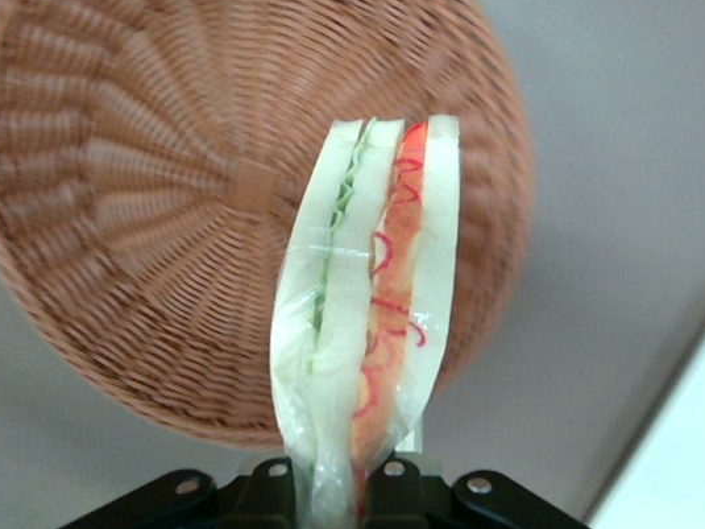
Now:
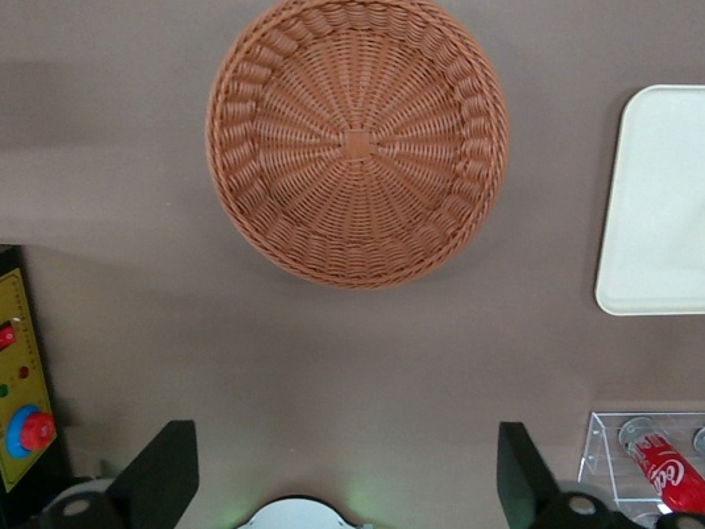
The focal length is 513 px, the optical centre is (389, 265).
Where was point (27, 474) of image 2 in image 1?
out of view
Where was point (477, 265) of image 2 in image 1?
hidden
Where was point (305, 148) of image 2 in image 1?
[163, 160]
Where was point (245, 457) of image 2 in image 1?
out of view
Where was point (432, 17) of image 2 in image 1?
[444, 8]
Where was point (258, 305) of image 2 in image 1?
[25, 375]
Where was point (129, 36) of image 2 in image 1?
out of view
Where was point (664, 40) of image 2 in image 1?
out of view
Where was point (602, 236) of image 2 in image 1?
[608, 485]
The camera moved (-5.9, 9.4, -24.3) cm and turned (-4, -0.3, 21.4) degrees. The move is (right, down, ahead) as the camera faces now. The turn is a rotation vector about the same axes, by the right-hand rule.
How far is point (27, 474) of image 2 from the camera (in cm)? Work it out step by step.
Same point in image 1: out of view, so can't triangulate
Depth ≈ 59.1 cm
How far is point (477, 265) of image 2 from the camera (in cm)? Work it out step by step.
Same point in image 1: hidden, so can't triangulate
Depth ≈ 60.3 cm
